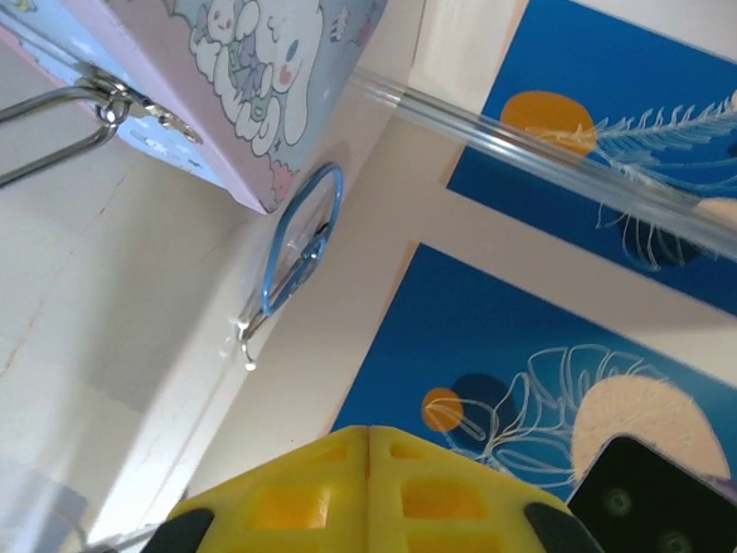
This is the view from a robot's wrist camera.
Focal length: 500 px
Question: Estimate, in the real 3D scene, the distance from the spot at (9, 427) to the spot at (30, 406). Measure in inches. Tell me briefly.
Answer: Looks like 0.5 inches.

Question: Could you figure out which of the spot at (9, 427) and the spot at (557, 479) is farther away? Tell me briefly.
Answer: The spot at (557, 479) is more distant.

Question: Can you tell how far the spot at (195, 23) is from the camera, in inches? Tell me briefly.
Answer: Its depth is about 4.3 inches.

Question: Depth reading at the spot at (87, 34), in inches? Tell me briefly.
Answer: Estimated at 4.1 inches.

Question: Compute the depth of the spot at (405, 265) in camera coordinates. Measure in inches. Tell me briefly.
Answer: Close to 31.1 inches.

